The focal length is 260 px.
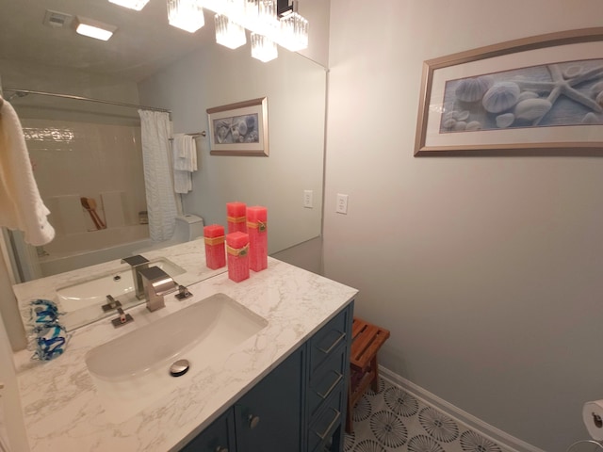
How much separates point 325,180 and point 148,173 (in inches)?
40.1

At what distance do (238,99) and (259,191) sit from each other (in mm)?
440

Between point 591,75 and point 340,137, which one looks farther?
point 340,137

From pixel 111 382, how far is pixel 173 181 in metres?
0.67

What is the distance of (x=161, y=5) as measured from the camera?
90 centimetres

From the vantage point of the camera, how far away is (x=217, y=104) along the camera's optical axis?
1125mm

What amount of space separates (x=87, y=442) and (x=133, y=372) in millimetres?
309

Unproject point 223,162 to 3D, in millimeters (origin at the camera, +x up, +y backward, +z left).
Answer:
(289, -1186, 353)

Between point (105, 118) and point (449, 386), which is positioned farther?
point (449, 386)

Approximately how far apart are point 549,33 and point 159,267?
164cm

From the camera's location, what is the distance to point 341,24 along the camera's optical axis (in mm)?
1397

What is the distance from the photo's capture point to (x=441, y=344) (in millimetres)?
1408

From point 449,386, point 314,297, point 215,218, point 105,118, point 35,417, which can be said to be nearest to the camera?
point 35,417

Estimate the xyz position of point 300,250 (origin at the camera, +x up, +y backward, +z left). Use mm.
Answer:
(-159, -1663, 9)

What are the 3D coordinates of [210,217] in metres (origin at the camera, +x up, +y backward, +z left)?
(0.04, -1.15, 0.40)

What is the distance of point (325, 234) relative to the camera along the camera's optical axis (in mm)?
1752

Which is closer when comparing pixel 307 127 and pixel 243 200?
pixel 243 200

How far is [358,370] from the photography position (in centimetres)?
129

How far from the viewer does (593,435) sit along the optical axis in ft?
2.75

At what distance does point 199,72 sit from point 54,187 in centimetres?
67

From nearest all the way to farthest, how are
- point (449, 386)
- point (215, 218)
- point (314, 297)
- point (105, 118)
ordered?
point (105, 118) < point (314, 297) < point (215, 218) < point (449, 386)

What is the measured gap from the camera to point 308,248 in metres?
1.72

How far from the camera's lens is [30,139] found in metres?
0.65
